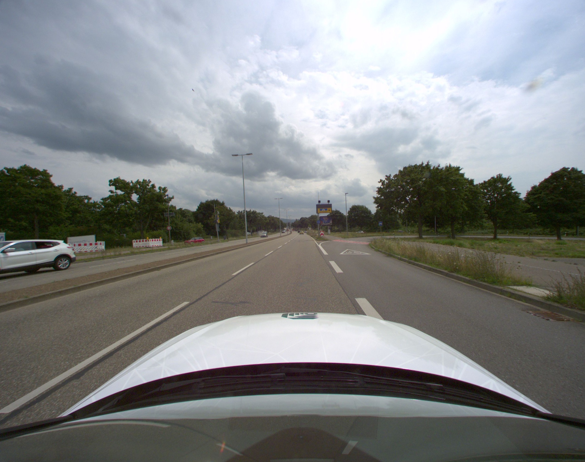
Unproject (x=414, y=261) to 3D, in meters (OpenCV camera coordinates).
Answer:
(5.11, 1.37, 9.53)

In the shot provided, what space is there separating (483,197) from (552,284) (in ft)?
159

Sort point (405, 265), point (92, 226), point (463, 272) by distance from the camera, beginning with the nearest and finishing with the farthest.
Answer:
point (463, 272), point (405, 265), point (92, 226)

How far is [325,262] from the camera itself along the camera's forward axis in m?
10.4

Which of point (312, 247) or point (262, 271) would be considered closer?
point (262, 271)

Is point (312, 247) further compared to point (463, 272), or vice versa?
point (312, 247)

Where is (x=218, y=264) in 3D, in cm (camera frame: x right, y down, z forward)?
(-365, 161, 1022)

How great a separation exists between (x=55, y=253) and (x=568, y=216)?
6649cm

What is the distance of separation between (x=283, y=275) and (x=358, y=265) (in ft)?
12.2

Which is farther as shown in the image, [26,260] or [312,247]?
[312,247]

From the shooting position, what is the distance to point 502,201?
47629mm

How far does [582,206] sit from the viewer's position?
38.2 meters

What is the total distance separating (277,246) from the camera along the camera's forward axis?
21.9 m

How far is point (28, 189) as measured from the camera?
28.3m

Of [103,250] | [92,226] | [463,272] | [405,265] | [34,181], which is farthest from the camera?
[92,226]

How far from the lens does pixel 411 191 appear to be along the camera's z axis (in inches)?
1414

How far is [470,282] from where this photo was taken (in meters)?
6.11

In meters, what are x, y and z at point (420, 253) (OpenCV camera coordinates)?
(5.62, 1.09, 9.96)

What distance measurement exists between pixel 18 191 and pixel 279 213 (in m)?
44.0

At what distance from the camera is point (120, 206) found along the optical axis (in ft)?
110

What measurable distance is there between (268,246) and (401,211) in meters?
23.0

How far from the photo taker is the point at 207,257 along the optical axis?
13.3 meters

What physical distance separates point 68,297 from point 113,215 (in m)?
37.1
